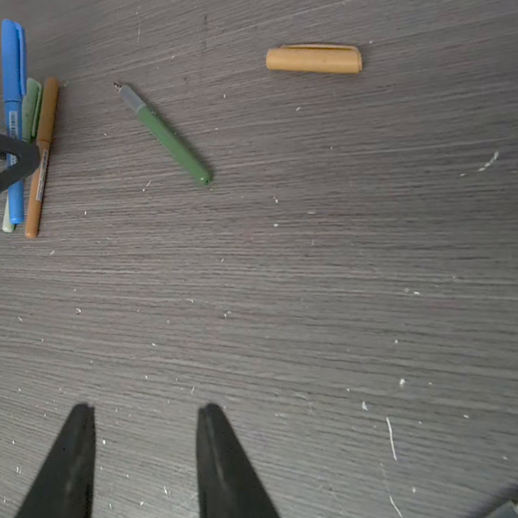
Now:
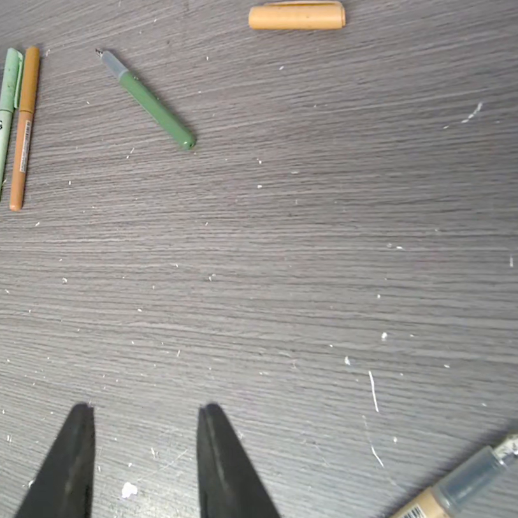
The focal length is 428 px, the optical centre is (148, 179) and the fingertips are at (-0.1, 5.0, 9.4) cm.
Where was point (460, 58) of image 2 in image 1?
[476, 107]
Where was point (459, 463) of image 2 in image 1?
out of view
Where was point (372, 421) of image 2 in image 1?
[390, 469]
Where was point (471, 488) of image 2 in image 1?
out of view
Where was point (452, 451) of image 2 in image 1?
[473, 504]
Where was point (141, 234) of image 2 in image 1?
[156, 268]
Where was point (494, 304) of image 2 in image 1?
[514, 354]
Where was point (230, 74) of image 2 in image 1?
[247, 113]
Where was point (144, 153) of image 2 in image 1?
[161, 187]
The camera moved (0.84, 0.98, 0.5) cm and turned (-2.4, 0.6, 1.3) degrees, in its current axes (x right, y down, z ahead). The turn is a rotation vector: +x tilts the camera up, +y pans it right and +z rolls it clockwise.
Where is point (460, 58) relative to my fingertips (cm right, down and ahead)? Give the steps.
Match in image 1: (476, 107)
Lens distortion: small, but non-square pixels can throw off triangulation
Depth by eye ≈ 22.1 cm
Right of the camera ≈ 16.2 cm
Down from the camera ≈ -5.9 cm
Offset = (right, down, depth) − fingertips = (16.2, -5.9, 22.1) − (-0.1, 5.0, 9.4) = (16.3, -10.9, 12.7) cm
Is that point where the fingertips would close? no
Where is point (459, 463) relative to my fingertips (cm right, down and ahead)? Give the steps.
Match in image 1: out of view, so can't triangulate
Depth by eye ≈ 18.7 cm
Right of the camera ≈ 13.7 cm
Down from the camera ≈ 11.6 cm
Offset = (right, down, depth) − fingertips = (13.7, 11.6, 18.7) − (-0.1, 5.0, 9.4) = (13.8, 6.6, 9.3) cm
Is that point where the fingertips would close? no
